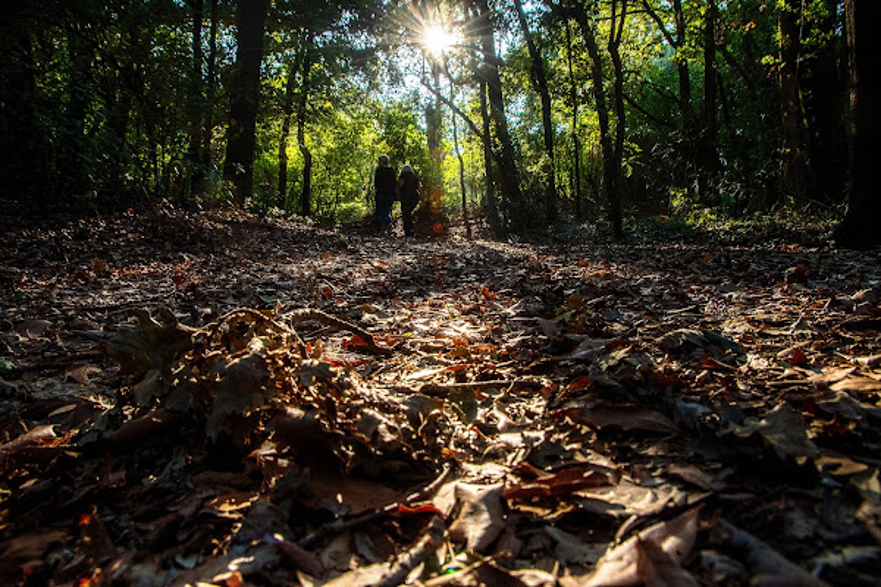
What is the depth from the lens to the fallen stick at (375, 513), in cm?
115.4
